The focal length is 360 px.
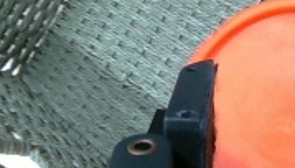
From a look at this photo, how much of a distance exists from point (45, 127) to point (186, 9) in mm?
137

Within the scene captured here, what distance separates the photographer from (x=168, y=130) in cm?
7.5

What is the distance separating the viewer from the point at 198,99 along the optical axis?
3.21 inches

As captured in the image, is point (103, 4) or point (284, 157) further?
point (103, 4)

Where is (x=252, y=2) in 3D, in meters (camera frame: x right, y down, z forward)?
(0.074, -0.058, 0.243)

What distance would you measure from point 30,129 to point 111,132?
0.057m

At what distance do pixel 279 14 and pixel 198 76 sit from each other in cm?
13.7

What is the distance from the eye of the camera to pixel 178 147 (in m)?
0.076

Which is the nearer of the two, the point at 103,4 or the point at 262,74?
the point at 262,74

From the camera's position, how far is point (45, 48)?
365 mm

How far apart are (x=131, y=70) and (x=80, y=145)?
2.69 inches

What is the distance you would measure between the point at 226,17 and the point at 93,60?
0.127m

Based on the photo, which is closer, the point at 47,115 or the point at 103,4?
the point at 47,115

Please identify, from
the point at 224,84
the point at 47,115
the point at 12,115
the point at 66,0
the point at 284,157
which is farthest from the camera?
the point at 66,0

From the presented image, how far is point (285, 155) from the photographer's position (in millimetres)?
188

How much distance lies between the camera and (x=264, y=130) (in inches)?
7.81

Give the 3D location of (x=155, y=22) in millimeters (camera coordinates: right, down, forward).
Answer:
(7, -50, 293)

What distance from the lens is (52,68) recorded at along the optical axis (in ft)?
1.154

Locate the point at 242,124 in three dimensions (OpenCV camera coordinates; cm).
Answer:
(5.6, 2.4, 20.6)

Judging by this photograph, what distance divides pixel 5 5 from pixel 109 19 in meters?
0.086

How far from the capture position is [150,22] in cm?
29.6

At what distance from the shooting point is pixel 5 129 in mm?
243

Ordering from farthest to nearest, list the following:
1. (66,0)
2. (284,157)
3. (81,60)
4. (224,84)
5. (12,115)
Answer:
1. (66,0)
2. (81,60)
3. (12,115)
4. (224,84)
5. (284,157)
